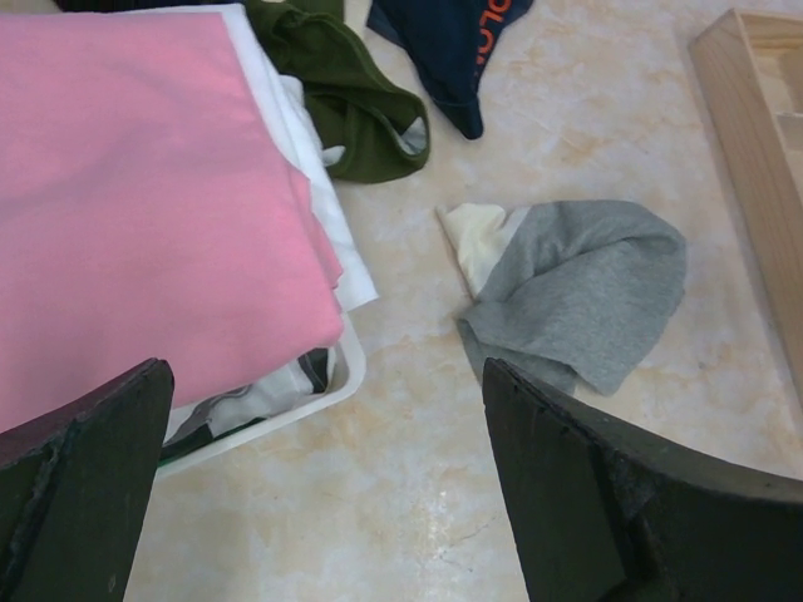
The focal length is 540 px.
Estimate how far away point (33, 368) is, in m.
0.197
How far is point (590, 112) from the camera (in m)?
0.482
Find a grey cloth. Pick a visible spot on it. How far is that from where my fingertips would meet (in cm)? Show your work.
Where the fingertips would meet: pixel (325, 371), depth ≈ 14.9 cm
Grey cloth: pixel (576, 304), depth ≈ 36.7 cm
Ahead = object depth − fingertip depth = 36.7 − 14.9 = 21.8 cm
Right of the fingertips ≈ 17.1 cm
Down from the fingertips ≈ -1.7 cm
Distance = √(ahead² + right² + down²) = √(21.8² + 17.1² + (-1.7)²) = 27.8 cm
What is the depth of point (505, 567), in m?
0.351
